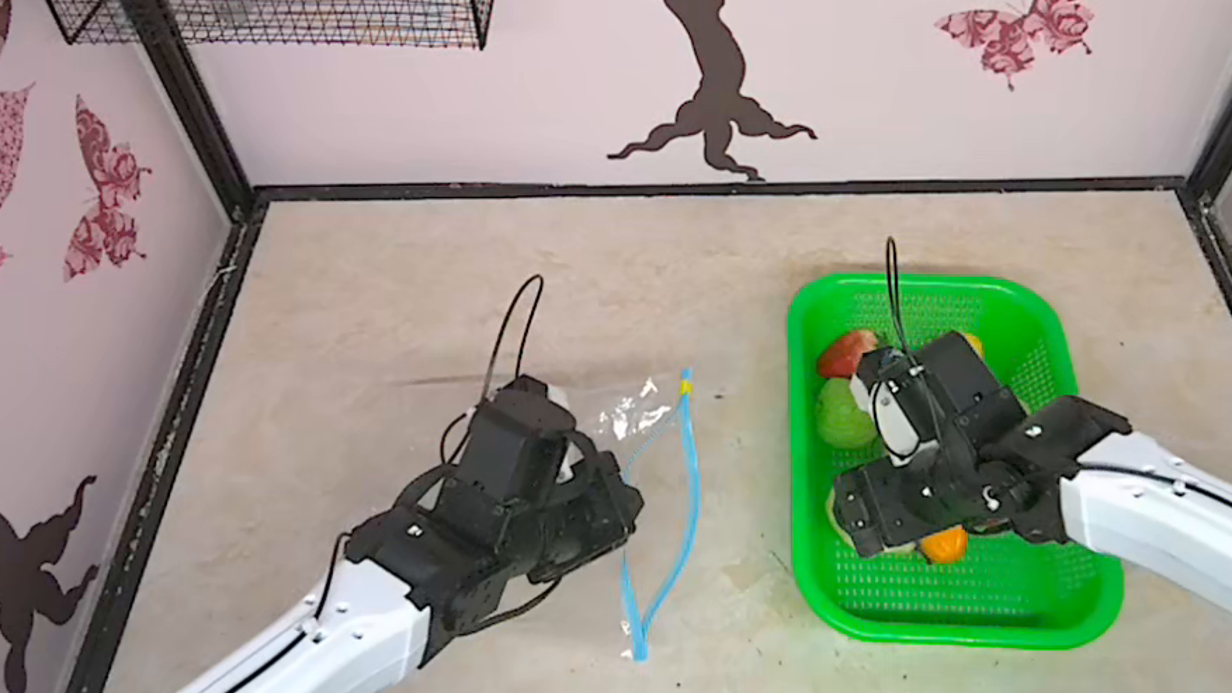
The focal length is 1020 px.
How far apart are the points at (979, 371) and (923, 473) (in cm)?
10.3
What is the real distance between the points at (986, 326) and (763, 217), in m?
0.305
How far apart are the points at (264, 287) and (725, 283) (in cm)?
52.6
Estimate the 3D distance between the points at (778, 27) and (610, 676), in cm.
69.1
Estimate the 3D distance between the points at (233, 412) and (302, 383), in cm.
7.2
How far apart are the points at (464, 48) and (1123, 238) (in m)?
0.785
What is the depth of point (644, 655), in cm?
78.8
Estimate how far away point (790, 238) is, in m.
1.197
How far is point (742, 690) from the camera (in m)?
0.868
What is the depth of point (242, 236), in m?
1.267
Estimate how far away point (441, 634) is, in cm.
59.5
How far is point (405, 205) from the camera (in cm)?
125.8
